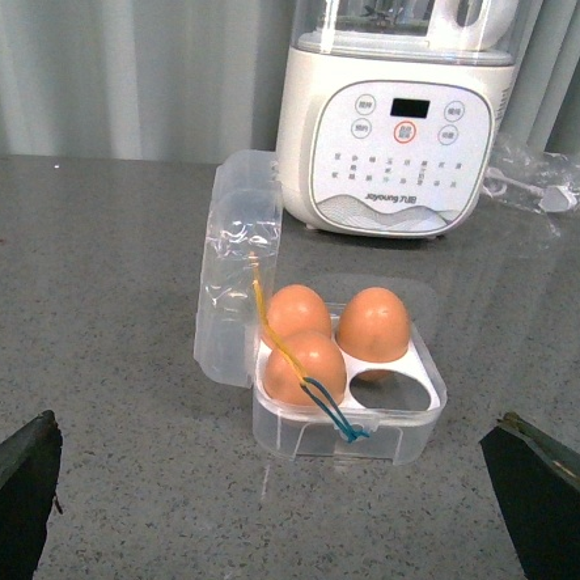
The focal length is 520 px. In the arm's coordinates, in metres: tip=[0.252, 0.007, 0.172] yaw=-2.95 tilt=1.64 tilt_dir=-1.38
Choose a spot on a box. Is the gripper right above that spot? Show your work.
Box: pixel (343, 439)
Where the gripper would land: below the image
Gap right in the image ≈ 0.054 m
Gap up in the image ≈ 0.133 m
Image right, in the arm's axes = (cos(yaw), sin(yaw)) = (cos(-2.95), sin(-2.95)) = (-0.982, -0.190)
Image up, in the arm's axes = (-sin(yaw), cos(yaw)) = (0.190, -0.982)
Move = gap right × image right + gap up × image up = 0.054 × (-0.982, -0.190) + 0.133 × (0.190, -0.982) = (-0.028, -0.141) m
New position = tip + move = (0.252, 0.007) + (-0.028, -0.141) = (0.224, -0.134) m
Length of the move = √((-0.028)² + (-0.141)²) = 0.144 m
Lined up (within 0.02 m)? 0.144 ≥ 0.02, so no
